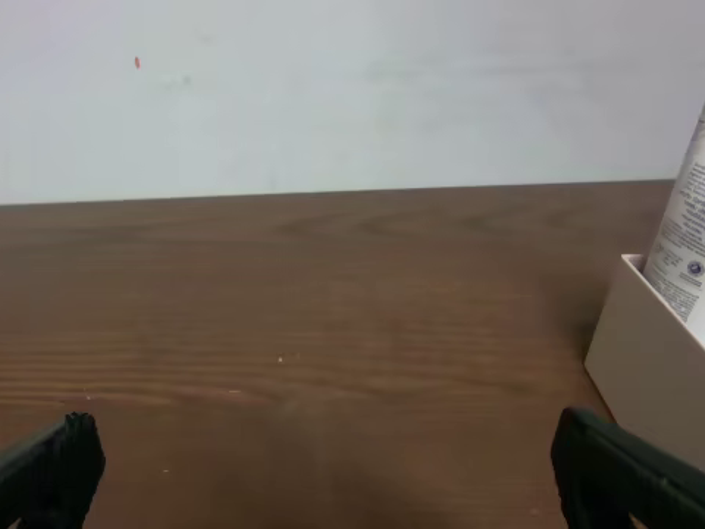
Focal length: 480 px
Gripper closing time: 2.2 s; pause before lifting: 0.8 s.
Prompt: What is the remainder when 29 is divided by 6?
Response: Five.

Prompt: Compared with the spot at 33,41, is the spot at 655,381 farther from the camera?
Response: no

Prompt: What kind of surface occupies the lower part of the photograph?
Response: It is a brown surface with a visible wood grain.

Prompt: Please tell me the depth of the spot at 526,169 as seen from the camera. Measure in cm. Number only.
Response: 62.2

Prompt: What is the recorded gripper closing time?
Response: The recorded gripper closing time is 2.2 s.

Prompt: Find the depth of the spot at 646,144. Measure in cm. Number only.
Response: 61.6

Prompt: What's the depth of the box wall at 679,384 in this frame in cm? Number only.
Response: 24.3

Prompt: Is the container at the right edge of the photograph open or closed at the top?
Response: The container is open at the top.

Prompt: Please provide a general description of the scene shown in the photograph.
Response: The photograph shows a largely empty brown wood-grain surface in front of a pale wall with a small red mark. At the right edge, a pale container holds a light-coloured cylindrical item with printed text. Two dark gripper fingers are visible at the lower left and lower right.

